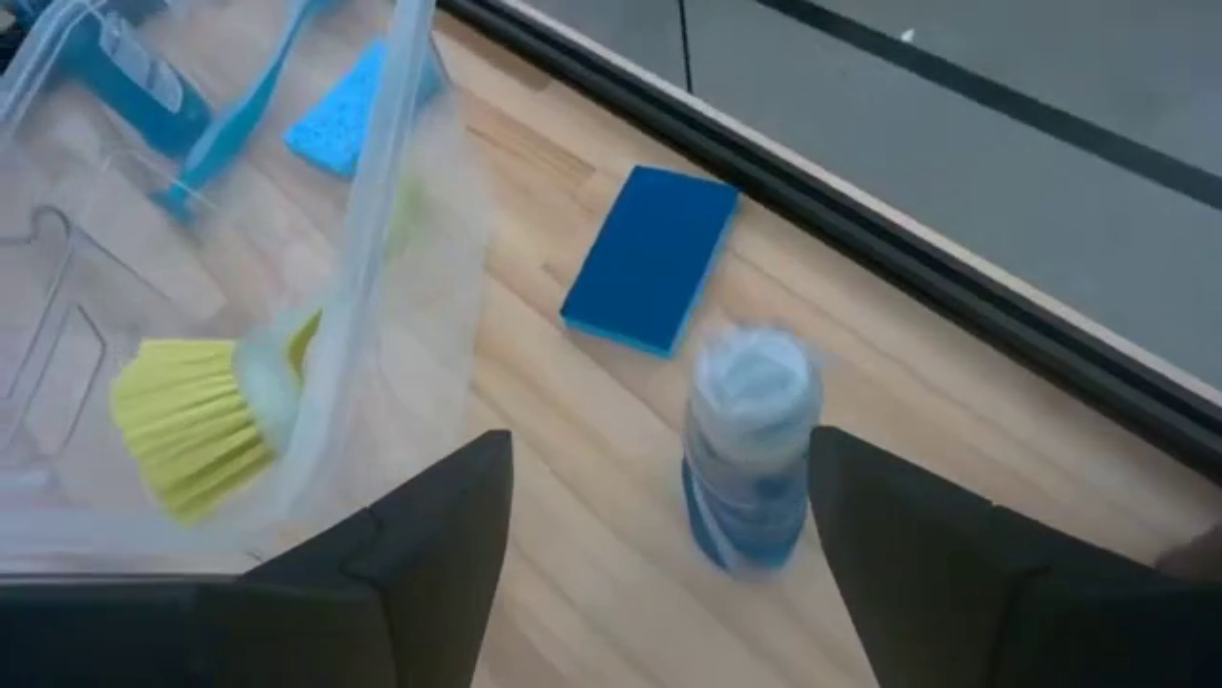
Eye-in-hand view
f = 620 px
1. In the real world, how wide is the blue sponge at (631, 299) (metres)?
Approximately 0.06 m.
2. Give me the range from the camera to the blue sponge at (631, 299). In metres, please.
Around 0.33 m.
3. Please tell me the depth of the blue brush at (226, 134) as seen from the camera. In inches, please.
17 in.
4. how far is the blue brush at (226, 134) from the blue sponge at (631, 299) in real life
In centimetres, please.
The distance is about 32 cm.
